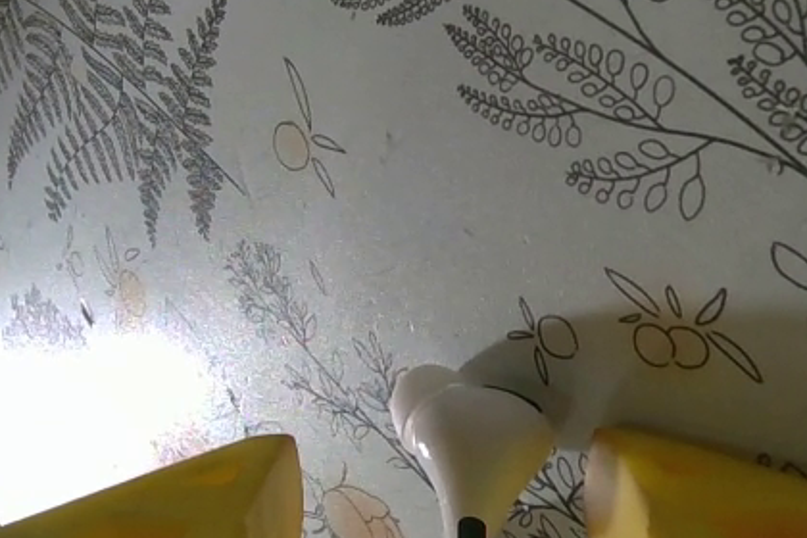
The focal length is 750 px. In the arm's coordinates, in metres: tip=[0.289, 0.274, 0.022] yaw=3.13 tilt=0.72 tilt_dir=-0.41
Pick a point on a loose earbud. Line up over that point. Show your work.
Loose earbud: pixel (475, 437)
Going straight down, the gripper lands at: (449, 467)
Error right in the image ~ 0.004 m
Error up in the image ~ 0.004 m
Image right, in the arm's axes = (cos(yaw), sin(yaw)) = (cos(3.13), sin(3.13)) = (-1.000, 0.012)
Image up, in the arm's axes = (-sin(yaw), cos(yaw)) = (-0.012, -1.000)
Move = error right * image right + error up * image up = 0.004 * (-1.000, 0.012) + 0.004 * (-0.012, -1.000) = (-0.004, -0.004) m
Goal = tip + move = (0.289, 0.274) + (-0.004, -0.004) = (0.285, 0.270) m
Distance to move = sqrt((-0.004)**2 + (-0.004)**2) = 0.006 m
Lined up already (within 0.02 m)? 0.006 < 0.02, so yes
